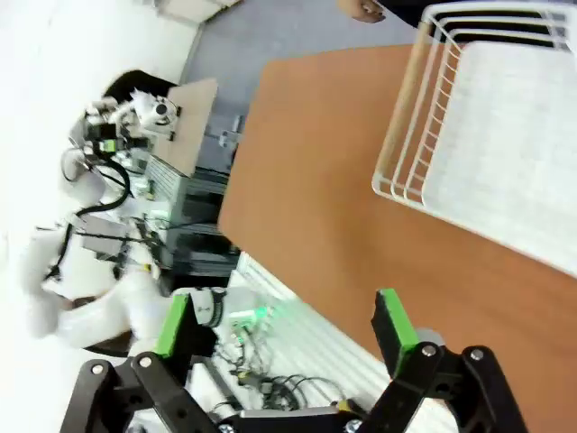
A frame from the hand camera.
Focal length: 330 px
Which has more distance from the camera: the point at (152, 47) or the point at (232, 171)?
the point at (152, 47)
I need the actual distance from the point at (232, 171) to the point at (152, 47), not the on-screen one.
151.3 in
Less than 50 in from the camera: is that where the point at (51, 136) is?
no
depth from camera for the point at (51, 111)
120.9 in
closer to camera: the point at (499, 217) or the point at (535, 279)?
the point at (535, 279)
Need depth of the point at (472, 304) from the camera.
16.7 in
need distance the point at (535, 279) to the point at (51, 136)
175.1 in
